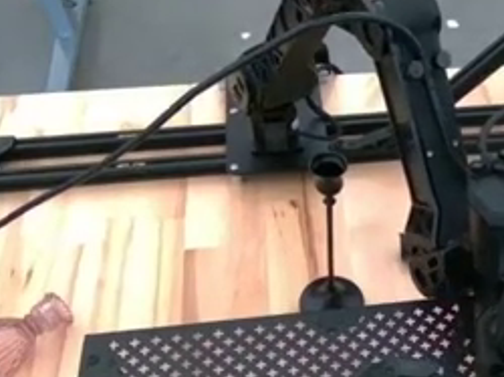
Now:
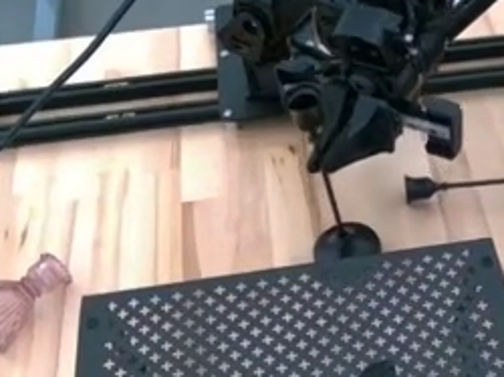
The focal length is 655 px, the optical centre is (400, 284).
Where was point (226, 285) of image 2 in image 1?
[224, 329]
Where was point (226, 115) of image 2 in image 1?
[232, 169]
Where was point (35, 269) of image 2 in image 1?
[38, 307]
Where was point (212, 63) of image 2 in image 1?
[221, 119]
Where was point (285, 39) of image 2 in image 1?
[294, 100]
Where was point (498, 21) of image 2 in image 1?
[494, 91]
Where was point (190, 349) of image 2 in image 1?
out of view
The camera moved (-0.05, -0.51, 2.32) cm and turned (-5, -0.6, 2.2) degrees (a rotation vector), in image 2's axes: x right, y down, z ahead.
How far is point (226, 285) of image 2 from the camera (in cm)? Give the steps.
In image 1: (224, 329)
Lens distortion: small
Corrected for the turn = (224, 329) rotated by (5, 0.6, -2.2) degrees = (233, 278)
Shift in x = 233 - 226 = 7 px, too small to triangulate
Estimated depth ≈ 49.9 cm
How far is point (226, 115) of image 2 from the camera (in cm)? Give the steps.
In image 1: (232, 169)
Lens distortion: small
Corrected for the turn = (232, 169) rotated by (5, 0.6, -2.2) degrees = (231, 116)
Shift in x = 231 - 226 = 5 px, too small to triangulate
Estimated depth ≈ 75.7 cm
